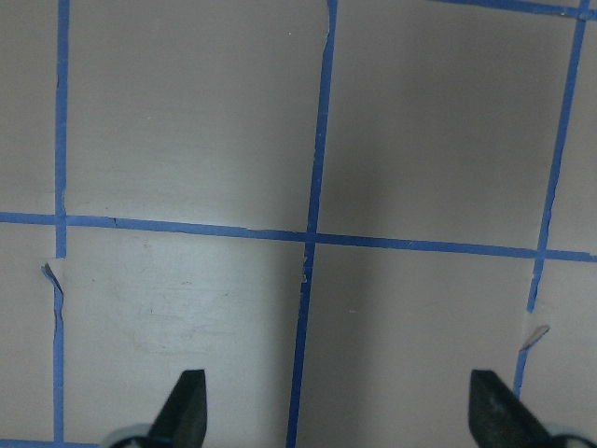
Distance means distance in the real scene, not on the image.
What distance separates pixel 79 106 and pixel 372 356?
0.378 meters

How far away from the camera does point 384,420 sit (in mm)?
468

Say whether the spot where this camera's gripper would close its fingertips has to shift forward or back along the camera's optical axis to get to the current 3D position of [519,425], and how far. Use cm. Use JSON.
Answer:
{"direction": "back", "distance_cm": 4.8}

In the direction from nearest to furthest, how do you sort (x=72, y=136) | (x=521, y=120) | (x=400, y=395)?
(x=72, y=136)
(x=521, y=120)
(x=400, y=395)

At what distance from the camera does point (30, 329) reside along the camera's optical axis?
427 millimetres

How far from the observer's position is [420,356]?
1.507ft

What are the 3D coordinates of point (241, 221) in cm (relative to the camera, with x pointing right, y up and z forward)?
(-6.1, 0.2, 42.5)

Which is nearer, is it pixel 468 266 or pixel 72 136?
pixel 72 136

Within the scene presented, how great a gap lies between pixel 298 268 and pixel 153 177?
16.6cm

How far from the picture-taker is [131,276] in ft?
1.397

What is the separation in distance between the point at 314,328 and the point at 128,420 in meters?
0.217

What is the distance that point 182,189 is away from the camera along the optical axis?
41.6 centimetres

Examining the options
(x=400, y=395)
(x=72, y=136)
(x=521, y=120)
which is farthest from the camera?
(x=400, y=395)

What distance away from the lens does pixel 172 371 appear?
0.443m

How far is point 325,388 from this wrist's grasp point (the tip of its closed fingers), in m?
0.320

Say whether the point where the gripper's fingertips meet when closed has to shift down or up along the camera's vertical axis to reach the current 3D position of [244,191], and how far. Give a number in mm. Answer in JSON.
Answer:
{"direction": "up", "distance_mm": 89}

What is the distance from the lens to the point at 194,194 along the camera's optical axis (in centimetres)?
41.8

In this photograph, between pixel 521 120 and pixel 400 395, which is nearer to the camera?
pixel 521 120

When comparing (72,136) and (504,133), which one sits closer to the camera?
(72,136)

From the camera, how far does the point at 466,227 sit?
441 millimetres

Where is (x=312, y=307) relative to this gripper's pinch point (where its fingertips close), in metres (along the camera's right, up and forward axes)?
(-0.001, -0.028, 0.283)

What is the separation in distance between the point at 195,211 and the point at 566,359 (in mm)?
429

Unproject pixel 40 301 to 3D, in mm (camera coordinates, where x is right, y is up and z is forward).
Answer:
(-258, -77, 423)

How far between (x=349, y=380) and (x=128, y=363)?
0.229m

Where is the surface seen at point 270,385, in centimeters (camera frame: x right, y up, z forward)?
(-3.4, -17.1, 45.3)

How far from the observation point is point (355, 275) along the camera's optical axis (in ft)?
1.447

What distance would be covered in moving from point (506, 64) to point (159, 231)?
374 mm
